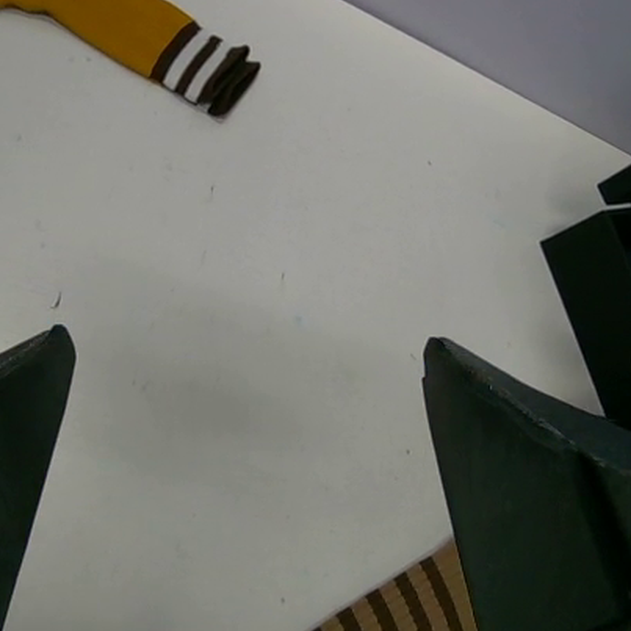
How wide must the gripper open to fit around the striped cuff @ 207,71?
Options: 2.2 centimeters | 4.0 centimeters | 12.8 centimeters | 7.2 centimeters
7.2 centimeters
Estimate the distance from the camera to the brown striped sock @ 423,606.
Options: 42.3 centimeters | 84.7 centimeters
42.3 centimeters
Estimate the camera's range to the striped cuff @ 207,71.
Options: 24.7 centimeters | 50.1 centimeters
50.1 centimeters
